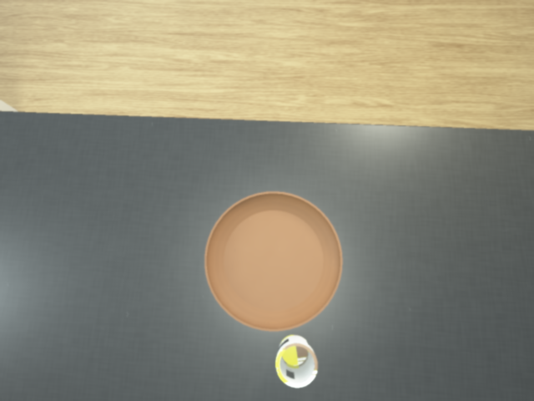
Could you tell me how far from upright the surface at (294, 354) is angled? 90°
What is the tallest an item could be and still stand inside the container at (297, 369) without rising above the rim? 7.4 centimeters
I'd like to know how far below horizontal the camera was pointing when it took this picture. 78°
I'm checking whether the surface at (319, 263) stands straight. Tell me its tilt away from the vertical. 89°
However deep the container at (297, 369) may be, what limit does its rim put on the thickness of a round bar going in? 3.8 centimeters
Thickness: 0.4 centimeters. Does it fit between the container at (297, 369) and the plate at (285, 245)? Yes
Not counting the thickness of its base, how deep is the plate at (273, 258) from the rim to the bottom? 1.6 centimeters
